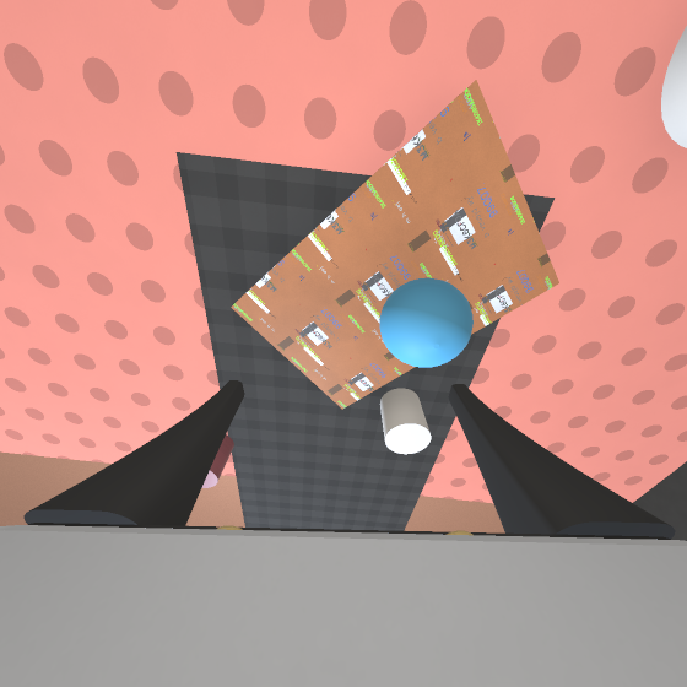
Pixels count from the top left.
[request] which of the cylinder near (404,422) and the book near (399,238) does the camera see from farther away
[reply] The cylinder
[request] Estimate the distance between the camera and the ball near (426,323). A rough figure will do.
[reply] 14 centimeters
[request] Find the distance between the point at (653,350) and the camera. A rough figure will do.
[reply] 23 centimeters
[request] What's the distance between the cylinder near (404,422) and the ball near (426,323)? A rough figure will do.
[reply] 11 centimeters
